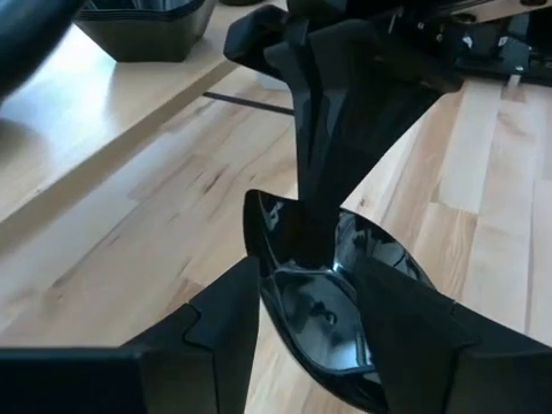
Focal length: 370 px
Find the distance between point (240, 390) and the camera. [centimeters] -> 8cm
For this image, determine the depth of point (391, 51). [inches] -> 5in
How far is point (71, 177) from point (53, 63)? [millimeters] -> 147mm
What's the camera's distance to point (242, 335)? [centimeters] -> 8cm
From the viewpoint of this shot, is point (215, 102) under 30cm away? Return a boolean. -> false
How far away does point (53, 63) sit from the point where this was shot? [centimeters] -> 28cm
